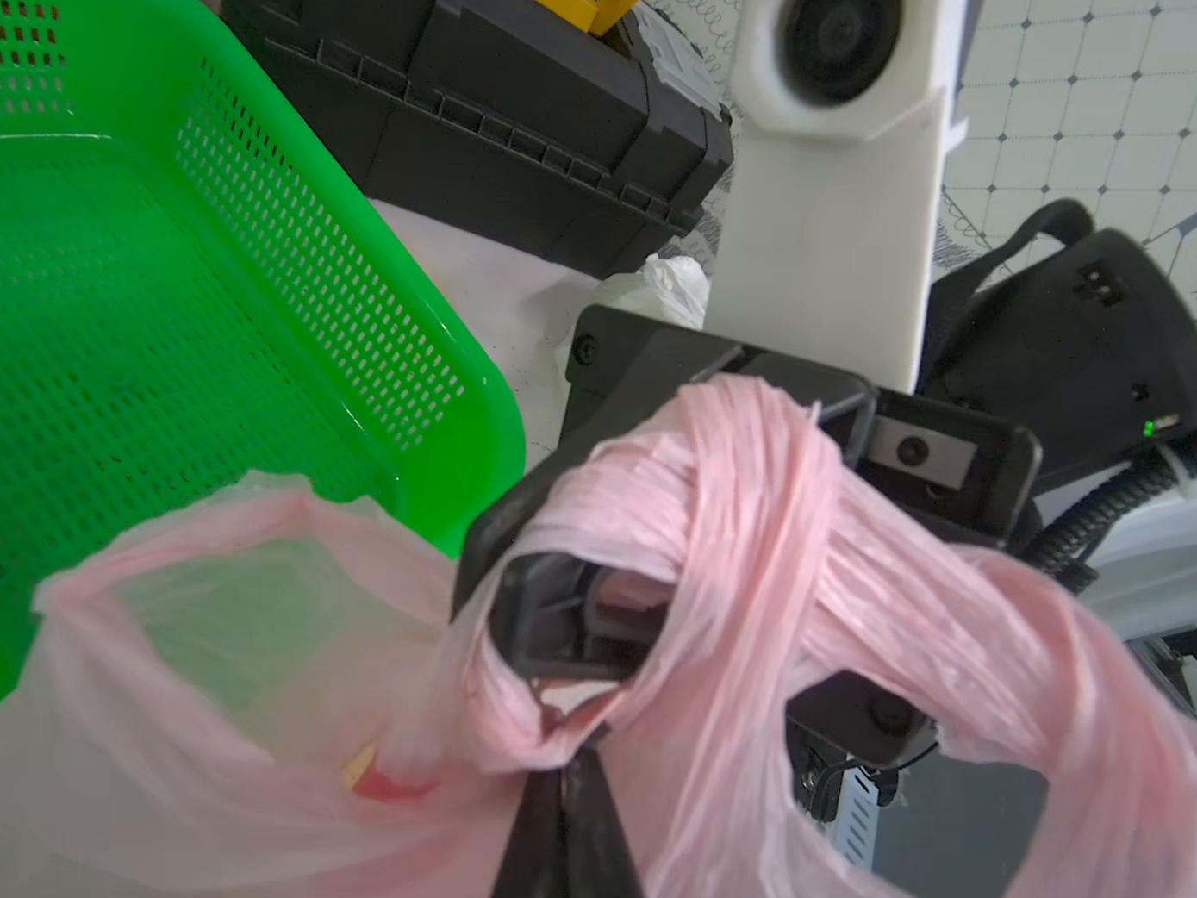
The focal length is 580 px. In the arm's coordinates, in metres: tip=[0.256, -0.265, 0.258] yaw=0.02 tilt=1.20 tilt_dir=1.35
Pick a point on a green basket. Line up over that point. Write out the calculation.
Green basket: at (88, 296)
Spot straight below the gripper: (568, 773)
Offset right in the picture ≈ -0.173 m
Offset up in the picture ≈ 0.241 m
Picture right, in the arm's axes = (cos(yaw), sin(yaw)) = (cos(0.02), sin(0.02)) = (1.000, 0.020)
Picture up, in the arm's axes = (-sin(yaw), cos(yaw)) = (-0.020, 1.000)
Move = offset right × picture right + offset up × picture up = -0.173 × (1.000, 0.020) + 0.241 × (-0.020, 1.000) = (-0.178, 0.238) m
New position = tip + move = (0.256, -0.265) + (-0.178, 0.238) = (0.078, -0.027) m
Distance to move = √((-0.178)² + 0.238²) = 0.297 m
Lined up already (within 0.02 m)? 0.297 ≥ 0.02, so no
